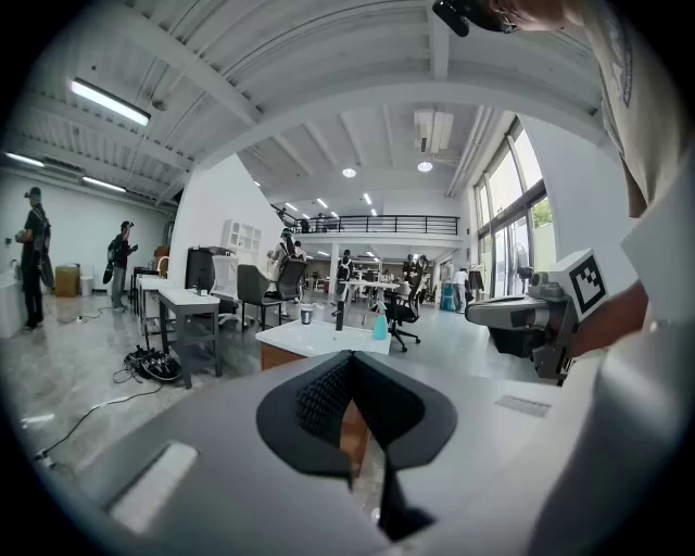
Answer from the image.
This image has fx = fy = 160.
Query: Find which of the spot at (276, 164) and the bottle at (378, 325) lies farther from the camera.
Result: I think the spot at (276, 164).
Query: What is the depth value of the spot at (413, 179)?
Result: Roughly 6.23 meters.
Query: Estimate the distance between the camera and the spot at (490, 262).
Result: 3.94 meters from the camera.
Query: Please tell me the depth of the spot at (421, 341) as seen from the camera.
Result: Roughly 2.08 meters from the viewpoint.
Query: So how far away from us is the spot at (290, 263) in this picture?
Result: 2.05 meters, roughly.
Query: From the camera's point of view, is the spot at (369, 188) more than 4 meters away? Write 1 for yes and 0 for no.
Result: 1
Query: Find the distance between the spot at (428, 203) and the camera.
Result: 6.30 meters.
